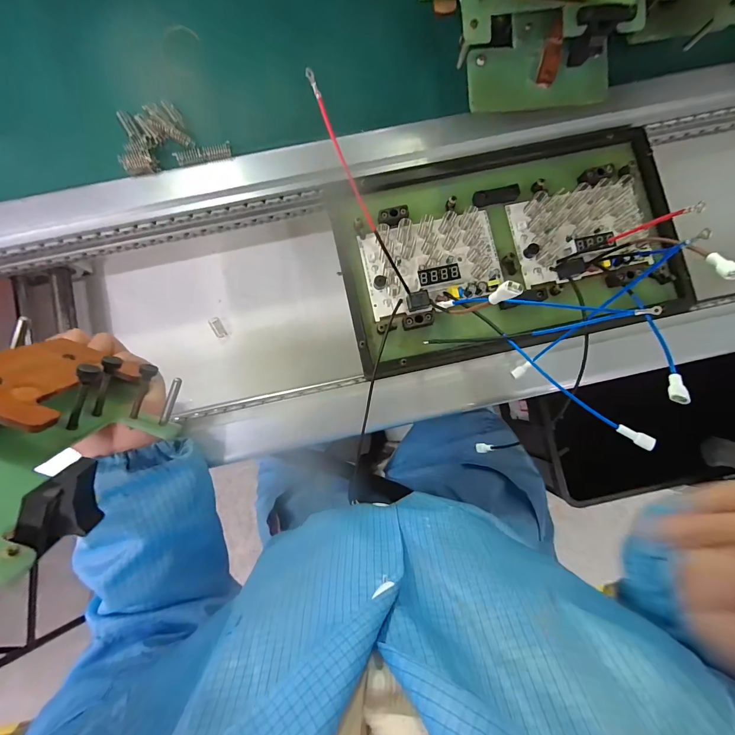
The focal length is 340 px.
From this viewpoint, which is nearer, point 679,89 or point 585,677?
point 585,677

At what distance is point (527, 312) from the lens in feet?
1.142

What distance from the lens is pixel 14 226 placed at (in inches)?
13.36

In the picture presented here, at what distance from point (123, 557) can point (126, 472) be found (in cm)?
6.9

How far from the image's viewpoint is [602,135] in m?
0.358

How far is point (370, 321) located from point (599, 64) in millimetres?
319

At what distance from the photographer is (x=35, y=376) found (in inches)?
8.36

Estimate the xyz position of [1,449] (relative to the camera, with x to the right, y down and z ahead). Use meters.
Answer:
(-0.198, 0.044, 0.187)

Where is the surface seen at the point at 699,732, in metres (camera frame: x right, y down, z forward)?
(0.149, 0.164, 0.155)

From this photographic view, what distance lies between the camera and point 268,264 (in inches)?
18.37

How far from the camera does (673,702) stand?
0.546 ft

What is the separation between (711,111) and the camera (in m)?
0.374

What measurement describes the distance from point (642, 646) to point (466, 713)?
11.3 cm

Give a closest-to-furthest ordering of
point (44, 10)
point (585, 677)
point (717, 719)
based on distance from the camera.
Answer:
point (717, 719), point (585, 677), point (44, 10)

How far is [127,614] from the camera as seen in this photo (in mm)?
291

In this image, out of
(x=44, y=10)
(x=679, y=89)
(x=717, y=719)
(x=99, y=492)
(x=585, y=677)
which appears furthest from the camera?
(x=679, y=89)

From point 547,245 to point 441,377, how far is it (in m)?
0.176

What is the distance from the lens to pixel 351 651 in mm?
179

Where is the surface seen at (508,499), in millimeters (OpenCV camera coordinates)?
(172, 162, 422)

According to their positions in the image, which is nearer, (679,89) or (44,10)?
(44,10)

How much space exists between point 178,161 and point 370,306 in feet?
0.798

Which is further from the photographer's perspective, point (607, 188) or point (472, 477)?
point (472, 477)

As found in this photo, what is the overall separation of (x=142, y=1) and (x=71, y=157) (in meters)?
0.164
